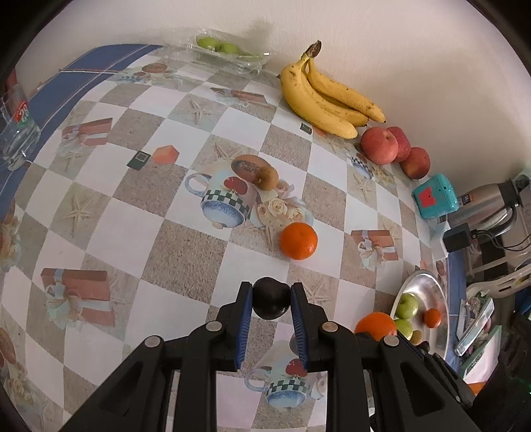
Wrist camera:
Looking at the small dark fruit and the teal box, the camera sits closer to the small dark fruit.
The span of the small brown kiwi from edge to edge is 1 in.
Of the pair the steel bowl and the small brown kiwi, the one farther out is the steel bowl.
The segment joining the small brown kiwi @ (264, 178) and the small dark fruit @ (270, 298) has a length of 5 in.
